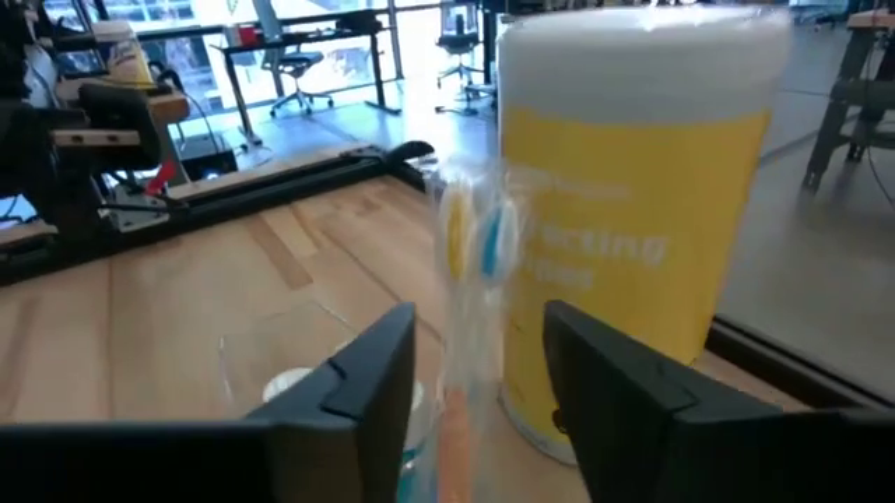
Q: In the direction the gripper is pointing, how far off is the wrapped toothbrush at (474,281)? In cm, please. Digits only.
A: 3.2
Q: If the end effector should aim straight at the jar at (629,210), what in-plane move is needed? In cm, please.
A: right by 5.5 and up by 1.1
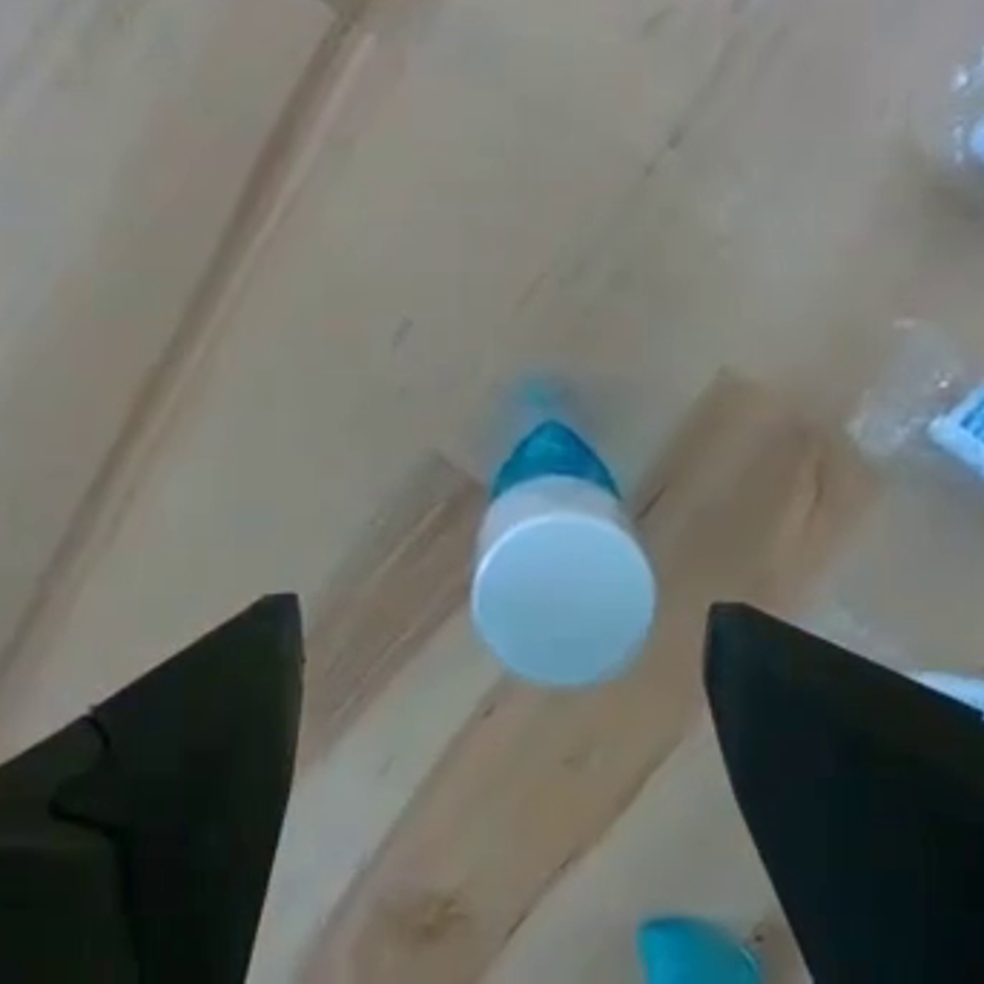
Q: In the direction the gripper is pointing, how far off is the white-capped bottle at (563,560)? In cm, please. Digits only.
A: 0.6
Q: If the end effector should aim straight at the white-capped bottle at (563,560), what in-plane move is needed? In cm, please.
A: right by 0.7 and up by 0.7
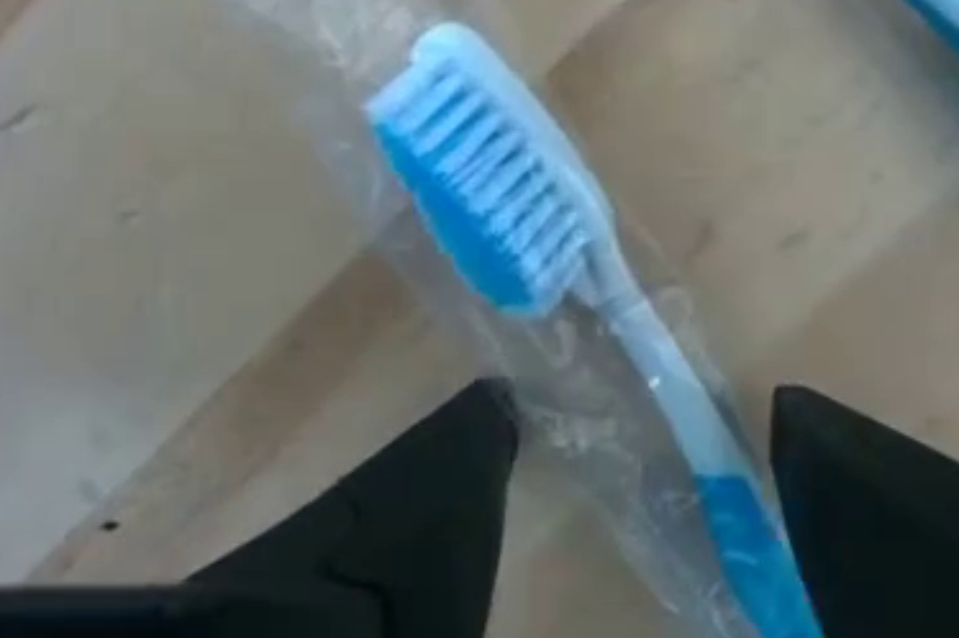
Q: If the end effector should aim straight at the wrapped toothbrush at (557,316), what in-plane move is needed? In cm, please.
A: left by 1.1 and up by 2.0
